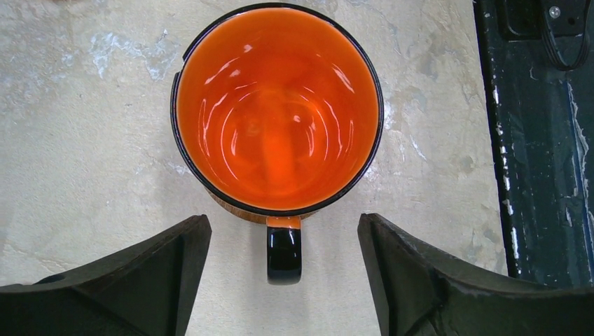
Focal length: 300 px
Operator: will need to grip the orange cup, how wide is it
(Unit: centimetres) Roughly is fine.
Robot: roughly 8 cm
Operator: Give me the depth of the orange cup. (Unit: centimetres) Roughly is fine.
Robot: roughly 15 cm
